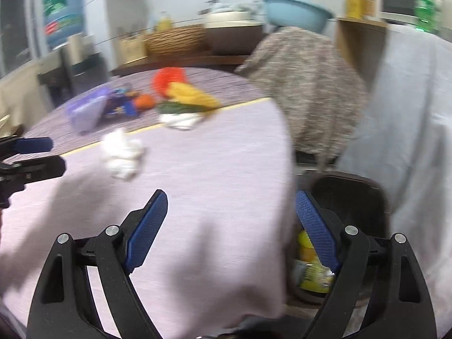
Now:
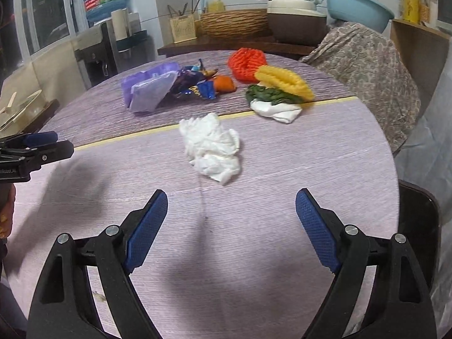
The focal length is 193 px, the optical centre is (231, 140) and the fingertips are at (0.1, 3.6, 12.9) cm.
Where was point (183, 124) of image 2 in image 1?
[103, 138]
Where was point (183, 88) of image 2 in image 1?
[112, 109]
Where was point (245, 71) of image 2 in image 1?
[167, 88]
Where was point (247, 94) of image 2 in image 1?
[160, 109]
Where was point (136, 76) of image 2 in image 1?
[79, 101]
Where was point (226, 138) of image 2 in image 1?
[130, 146]
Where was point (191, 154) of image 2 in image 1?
[106, 160]
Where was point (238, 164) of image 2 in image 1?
[139, 165]
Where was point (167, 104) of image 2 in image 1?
[103, 124]
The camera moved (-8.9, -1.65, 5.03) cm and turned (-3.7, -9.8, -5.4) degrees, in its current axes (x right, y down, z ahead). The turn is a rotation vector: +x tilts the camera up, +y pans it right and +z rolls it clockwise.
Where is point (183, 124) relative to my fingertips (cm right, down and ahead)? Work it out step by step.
Match in image 1: (103, 138)
Lens distortion: too large to triangulate
Depth by eye: about 22.0 cm
Right of the camera: about -5.7 cm
Down from the camera: about -1.8 cm
From the fingertips = (right, down, depth) - fingertips = (-5.7, -1.8, 22.0) - (0.1, 3.6, 12.9) = (-5.8, -5.4, 9.1) cm
Between the fingers? no
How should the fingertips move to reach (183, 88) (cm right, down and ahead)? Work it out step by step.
Match in image 1: (112, 109)
Lens distortion: too large to triangulate
Depth by eye: about 29.6 cm
Right of the camera: about -7.7 cm
Down from the camera: about -8.4 cm
From the fingertips = (right, down, depth) - fingertips = (-7.7, -8.4, 29.6) - (0.1, 3.6, 12.9) = (-7.8, -12.0, 16.7) cm
Between the fingers? no
